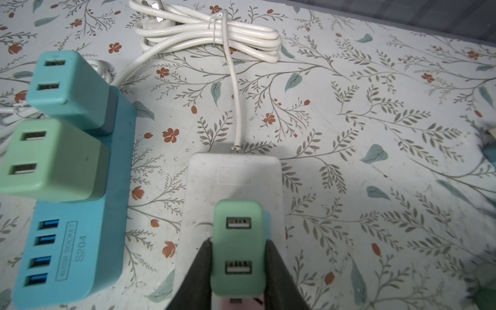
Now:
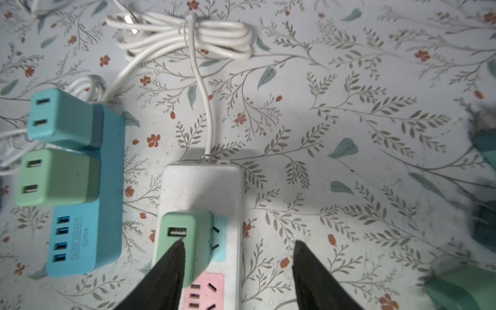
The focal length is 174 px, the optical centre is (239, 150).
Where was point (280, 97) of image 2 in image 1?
[308, 101]
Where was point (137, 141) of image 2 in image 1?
[150, 135]
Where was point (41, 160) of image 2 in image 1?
[45, 132]
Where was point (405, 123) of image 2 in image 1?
[425, 134]
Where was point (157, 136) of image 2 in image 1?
[175, 131]
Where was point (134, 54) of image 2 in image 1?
[152, 44]
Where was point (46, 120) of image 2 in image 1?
[58, 85]
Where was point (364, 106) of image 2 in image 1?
[387, 115]
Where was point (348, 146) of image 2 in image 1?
[378, 152]
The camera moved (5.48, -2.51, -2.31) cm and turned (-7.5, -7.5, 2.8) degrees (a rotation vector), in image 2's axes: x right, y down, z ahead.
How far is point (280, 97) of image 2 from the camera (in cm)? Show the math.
Same point in image 1: (308, 101)
Lens distortion: small
Corrected for the turn = (308, 101) rotated by (7.5, 7.5, -2.8) degrees = (337, 67)
Parallax in x = 337 - 280 = 57 px
Pixels from centre = 337 - 239 = 98 px
Depth = (focal length × move right - pixels from centre × move ahead) / parallax = (174 × 5.48 - 98 × (-2.31)) / 57 = (953.52 - (-226.38)) / 57 = 1179.9 / 57 = 20.7 cm
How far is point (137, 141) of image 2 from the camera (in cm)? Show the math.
Same point in image 1: (150, 135)
Lens distortion: small
Corrected for the turn = (150, 135) rotated by (7.5, 7.5, -2.8) degrees = (175, 117)
Parallax in x = 175 - 137 = 38 px
Pixels from centre = 175 - 239 = -64 px
Depth = (focal length × move right - pixels from centre × move ahead) / parallax = (174 × 5.48 - (-64) × (-2.31)) / 38 = (953.52 - 147.84) / 38 = 805.68 / 38 = 21.2 cm
